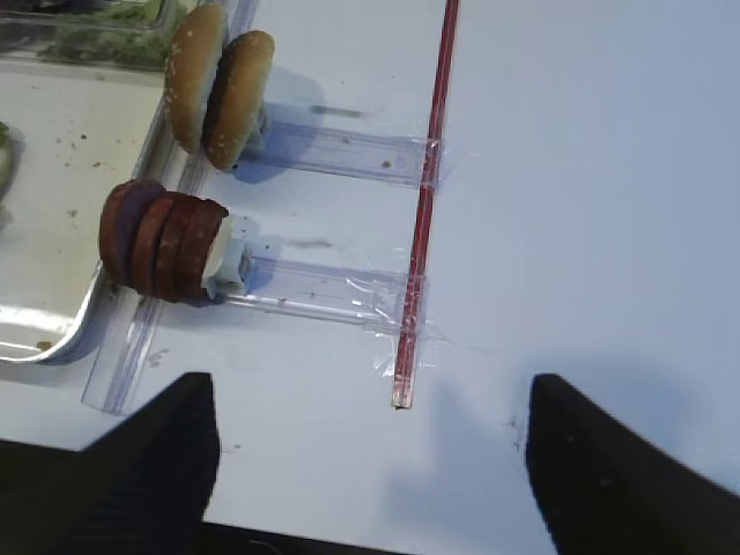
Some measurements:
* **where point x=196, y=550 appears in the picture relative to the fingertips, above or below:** Below
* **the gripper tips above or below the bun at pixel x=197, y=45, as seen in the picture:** Below
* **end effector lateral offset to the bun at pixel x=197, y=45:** Left: 3.8 inches
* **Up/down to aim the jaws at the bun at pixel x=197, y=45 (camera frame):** Up
